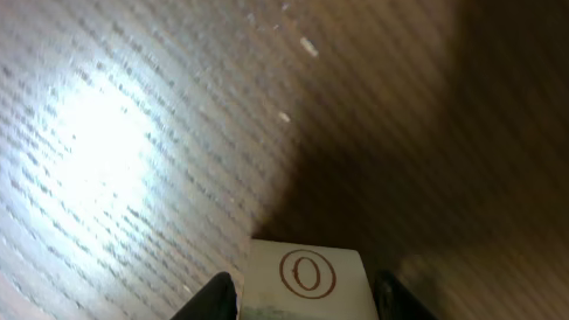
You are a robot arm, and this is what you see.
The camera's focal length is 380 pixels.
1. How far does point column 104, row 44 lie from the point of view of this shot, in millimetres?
Around 90 mm.
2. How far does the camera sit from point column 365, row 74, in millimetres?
Point column 365, row 74 sits about 93 mm away.
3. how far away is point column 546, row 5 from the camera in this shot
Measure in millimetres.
Roughly 88 mm from the viewpoint.
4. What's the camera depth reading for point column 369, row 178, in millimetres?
101 mm.
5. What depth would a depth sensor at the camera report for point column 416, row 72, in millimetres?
Somewhere near 93 mm.
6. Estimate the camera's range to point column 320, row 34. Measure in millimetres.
90 mm.
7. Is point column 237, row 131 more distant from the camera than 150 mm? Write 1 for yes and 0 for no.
0
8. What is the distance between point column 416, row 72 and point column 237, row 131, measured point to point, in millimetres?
Somewhere around 47 mm.
